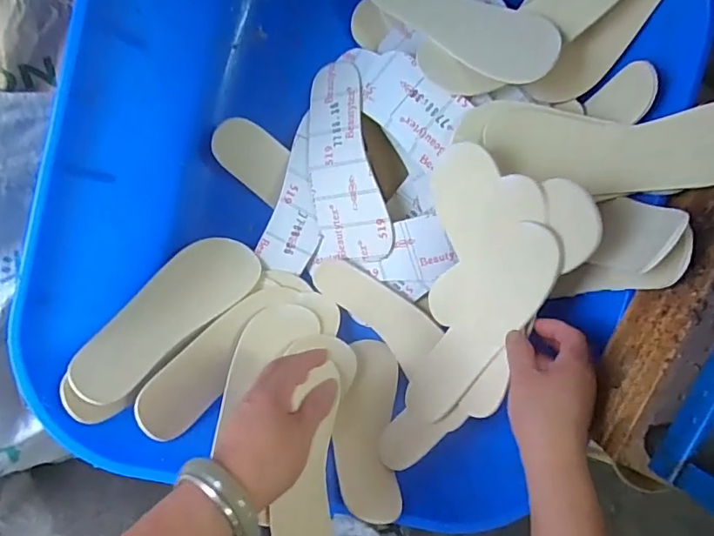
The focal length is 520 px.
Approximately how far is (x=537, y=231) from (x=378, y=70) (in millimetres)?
241

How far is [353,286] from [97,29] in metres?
0.348

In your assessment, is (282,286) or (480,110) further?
(282,286)

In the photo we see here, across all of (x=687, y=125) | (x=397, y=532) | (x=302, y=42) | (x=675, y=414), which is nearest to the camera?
(x=675, y=414)

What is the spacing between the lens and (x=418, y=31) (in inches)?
21.97

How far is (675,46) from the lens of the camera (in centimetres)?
47.3

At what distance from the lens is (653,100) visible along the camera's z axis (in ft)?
1.572

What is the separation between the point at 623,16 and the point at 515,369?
0.349 metres

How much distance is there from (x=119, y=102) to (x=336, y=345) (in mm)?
323

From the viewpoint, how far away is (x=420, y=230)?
549 mm

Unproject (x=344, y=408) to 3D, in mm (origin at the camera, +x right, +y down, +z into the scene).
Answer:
(-13, 149, 555)

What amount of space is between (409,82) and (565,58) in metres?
0.156

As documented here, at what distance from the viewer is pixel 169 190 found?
547mm

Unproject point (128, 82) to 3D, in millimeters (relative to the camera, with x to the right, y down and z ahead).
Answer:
(-199, -162, 457)

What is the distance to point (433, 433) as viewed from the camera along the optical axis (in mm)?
501

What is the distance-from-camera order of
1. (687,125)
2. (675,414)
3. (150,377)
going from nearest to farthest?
1. (675,414)
2. (687,125)
3. (150,377)

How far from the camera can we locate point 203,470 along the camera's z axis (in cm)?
35.0

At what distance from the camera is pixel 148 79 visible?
47.6 cm

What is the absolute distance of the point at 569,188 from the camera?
1.372ft

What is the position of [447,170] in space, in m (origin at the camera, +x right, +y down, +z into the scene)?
(0.089, -0.096, 0.518)

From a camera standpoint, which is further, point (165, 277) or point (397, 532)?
point (397, 532)

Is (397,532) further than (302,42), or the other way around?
(397,532)

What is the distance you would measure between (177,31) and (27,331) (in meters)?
0.299
